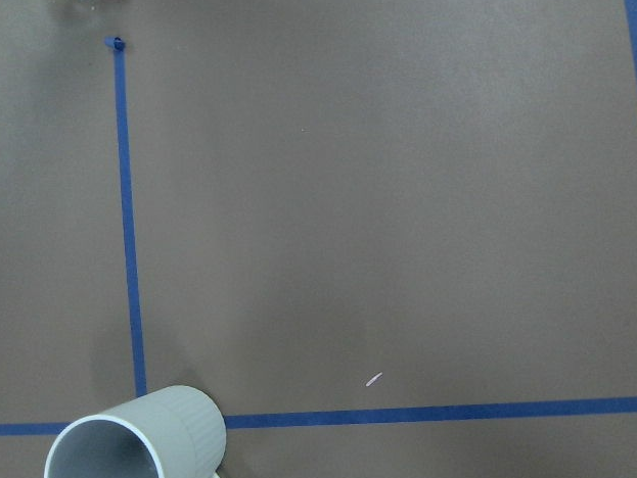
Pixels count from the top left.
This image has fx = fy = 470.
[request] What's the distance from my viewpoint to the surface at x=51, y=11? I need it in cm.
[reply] 42.7 centimeters
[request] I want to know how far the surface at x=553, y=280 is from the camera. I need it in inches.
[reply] 12.6 inches
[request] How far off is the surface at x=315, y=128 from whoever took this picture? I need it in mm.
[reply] 365 millimeters
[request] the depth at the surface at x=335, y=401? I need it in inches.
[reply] 13.6 inches
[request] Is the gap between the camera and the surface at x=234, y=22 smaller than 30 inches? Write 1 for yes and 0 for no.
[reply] 1
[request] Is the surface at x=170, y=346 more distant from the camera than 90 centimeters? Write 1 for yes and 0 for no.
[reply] 0
